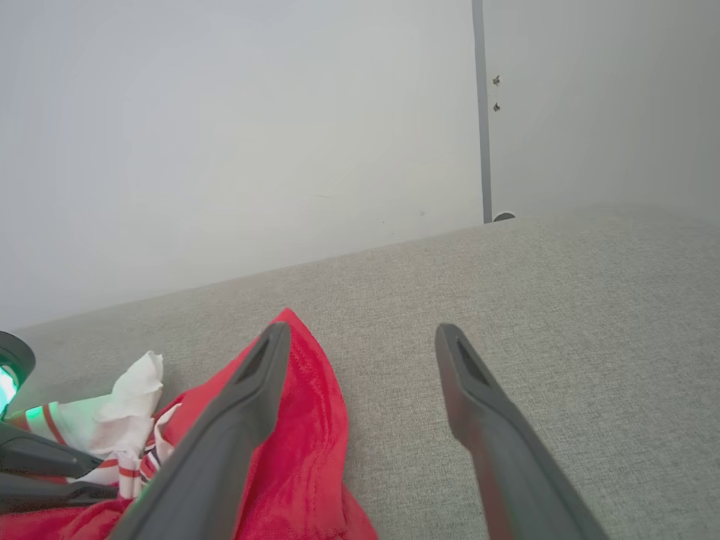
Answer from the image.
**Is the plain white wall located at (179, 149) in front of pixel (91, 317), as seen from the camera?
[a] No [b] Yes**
a

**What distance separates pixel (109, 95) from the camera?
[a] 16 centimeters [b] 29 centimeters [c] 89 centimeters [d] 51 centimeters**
d

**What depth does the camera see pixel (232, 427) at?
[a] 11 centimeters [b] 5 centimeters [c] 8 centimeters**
c

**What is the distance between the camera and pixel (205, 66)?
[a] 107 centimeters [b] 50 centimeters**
b

